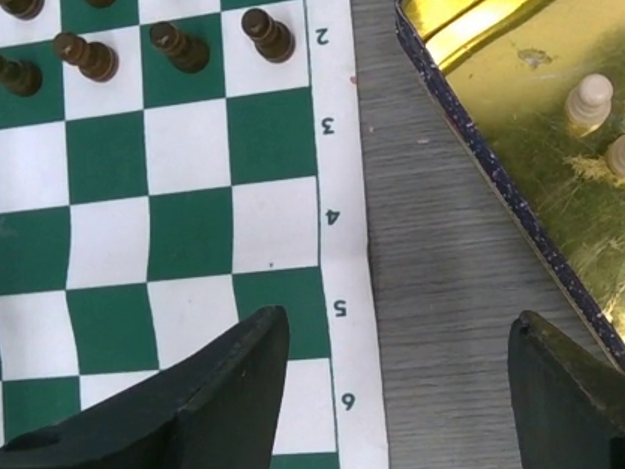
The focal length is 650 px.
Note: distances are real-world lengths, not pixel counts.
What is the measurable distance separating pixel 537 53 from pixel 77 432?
0.699 feet

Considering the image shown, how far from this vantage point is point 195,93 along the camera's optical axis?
28.1 cm

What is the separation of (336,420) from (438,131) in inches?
4.75

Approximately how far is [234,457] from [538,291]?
0.16m

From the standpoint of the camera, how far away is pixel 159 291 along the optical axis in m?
0.28

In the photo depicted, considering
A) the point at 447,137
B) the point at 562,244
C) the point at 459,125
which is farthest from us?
the point at 447,137

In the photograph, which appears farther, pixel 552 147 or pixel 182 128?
pixel 182 128

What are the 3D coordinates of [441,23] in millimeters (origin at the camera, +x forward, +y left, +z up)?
(236, -48, 78)

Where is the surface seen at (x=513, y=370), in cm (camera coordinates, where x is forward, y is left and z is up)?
(13.5, -4.3, -2.9)

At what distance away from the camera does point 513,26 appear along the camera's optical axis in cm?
24.1

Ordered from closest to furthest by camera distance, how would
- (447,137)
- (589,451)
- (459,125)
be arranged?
1. (589,451)
2. (459,125)
3. (447,137)

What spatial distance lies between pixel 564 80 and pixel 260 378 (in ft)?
0.57

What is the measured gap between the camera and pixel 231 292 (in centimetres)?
27.0

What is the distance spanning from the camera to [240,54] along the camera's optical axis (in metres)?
0.28

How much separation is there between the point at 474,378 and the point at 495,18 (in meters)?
0.14

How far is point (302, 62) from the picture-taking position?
26.8 cm

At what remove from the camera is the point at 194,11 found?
0.28 m

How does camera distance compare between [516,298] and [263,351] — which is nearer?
[263,351]

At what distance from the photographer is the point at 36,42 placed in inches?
11.99

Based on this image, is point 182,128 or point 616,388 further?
point 182,128

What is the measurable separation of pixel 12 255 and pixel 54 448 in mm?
249

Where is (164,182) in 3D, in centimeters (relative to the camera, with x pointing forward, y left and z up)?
(28.3, 6.0, 2.2)

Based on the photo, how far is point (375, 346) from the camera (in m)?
0.25
